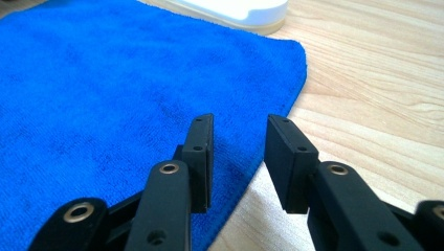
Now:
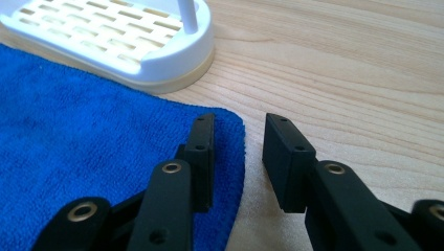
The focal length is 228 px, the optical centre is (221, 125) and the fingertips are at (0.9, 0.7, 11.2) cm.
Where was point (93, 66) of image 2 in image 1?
[210, 15]
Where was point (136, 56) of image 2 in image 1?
[242, 10]
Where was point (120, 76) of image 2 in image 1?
[229, 22]
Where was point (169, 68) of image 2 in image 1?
[263, 17]
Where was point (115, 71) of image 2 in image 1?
[227, 18]
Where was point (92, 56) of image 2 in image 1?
[211, 8]
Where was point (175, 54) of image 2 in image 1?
[269, 9]
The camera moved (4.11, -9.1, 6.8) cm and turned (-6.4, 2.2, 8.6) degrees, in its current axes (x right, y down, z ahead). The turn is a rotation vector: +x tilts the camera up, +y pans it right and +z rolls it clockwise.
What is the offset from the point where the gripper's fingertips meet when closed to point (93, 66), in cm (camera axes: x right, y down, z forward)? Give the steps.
In image 1: (210, 15)
Lens distortion: small
Corrected for the turn = (210, 15) rotated by (6.4, -2.2, -8.6) degrees = (181, -15)
Parallax in x = 181 − 93 = 88 px
Pixels from centre = 181 − 221 = -40 px
Depth = (focal length × move right − pixels from centre × move ahead) / parallax = (228 × 4.11 − (-40) × 6.8) / 88 = (937.08 − (-272)) / 88 = 1209.08 / 88 = 13.7 cm
Right of the camera = (x − centre x) × depth / focal length = (93 − 221) × 13.7 / 228 = -7.7 cm
Down from the camera = (y − centre y) × depth / focal length = (66 − 125) × 13.7 / 228 = -3.5 cm
Offset = (right, down, depth) − fingertips = (-7.7, -3.5, 13.7) − (0.9, 0.7, 11.2) = (-8.6, -4.2, 2.5) cm
Between the fingers? no
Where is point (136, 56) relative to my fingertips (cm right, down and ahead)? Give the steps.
In image 1: (242, 10)
Lens distortion: small
Corrected for the turn = (242, 10) rotated by (6.4, -2.2, -8.6) degrees = (214, -25)
Parallax in y = -25 − 56 = -81 px
Pixels from centre = -25 − 125 = -150 px
Depth = (focal length × move down − pixels from centre × move ahead) / parallax = (228 × (-9.1) − (-150) × 6.8) / (-81) = (-2074.8 − (-1020)) / (-81) = -1054.8 / (-81) = 13.0 cm
Right of the camera = (x − centre x) × depth / focal length = (136 − 221) × 13.0 / 228 = -4.8 cm
Down from the camera = (y − centre y) × depth / focal length = (56 − 125) × 13.0 / 228 = -3.9 cm
Offset = (right, down, depth) − fingertips = (-4.8, -3.9, 13.0) − (0.9, 0.7, 11.2) = (-5.7, -4.6, 1.8) cm
Between the fingers? no
